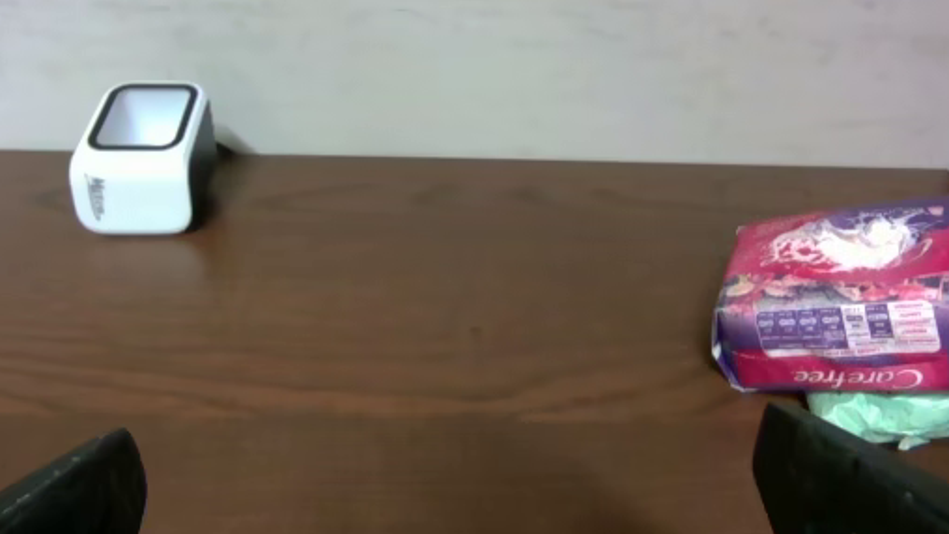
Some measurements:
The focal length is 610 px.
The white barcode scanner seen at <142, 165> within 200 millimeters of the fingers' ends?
No
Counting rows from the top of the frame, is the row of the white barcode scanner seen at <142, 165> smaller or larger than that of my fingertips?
Smaller
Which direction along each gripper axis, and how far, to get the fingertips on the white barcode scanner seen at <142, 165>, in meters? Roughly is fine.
0.21 to the left, 0.05 down and 0.35 forward
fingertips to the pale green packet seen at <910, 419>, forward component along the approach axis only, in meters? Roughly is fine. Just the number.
0.16
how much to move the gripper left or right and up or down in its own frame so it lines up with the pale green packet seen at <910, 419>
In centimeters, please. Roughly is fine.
23 to the right and 13 down
